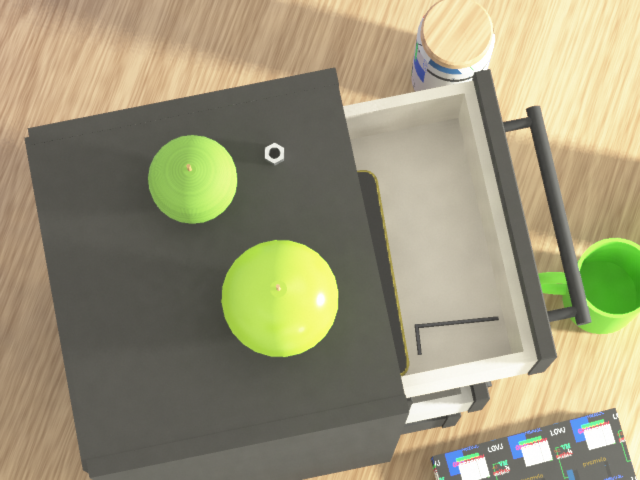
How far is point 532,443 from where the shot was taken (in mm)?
1582

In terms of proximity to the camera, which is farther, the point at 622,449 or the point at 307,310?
the point at 622,449

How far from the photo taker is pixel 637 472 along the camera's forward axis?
1599 millimetres

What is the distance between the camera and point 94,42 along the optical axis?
5.526 feet

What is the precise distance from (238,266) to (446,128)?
25.1 centimetres

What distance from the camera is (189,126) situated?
124.7 centimetres

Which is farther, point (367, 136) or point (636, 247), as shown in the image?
point (636, 247)

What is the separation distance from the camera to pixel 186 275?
1.225 m

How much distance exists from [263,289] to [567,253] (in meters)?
0.249

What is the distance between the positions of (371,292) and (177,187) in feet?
0.500

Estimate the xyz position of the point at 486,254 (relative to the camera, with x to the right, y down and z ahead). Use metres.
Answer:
(0.123, 0.011, 1.324)

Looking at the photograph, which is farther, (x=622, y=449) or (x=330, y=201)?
(x=622, y=449)

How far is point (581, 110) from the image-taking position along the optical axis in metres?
1.668

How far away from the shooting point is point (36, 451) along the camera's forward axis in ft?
5.272

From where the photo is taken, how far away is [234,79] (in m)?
1.676

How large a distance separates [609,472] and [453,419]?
0.515ft

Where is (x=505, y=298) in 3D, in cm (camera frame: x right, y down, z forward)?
(13.3, 4.2, 128.3)
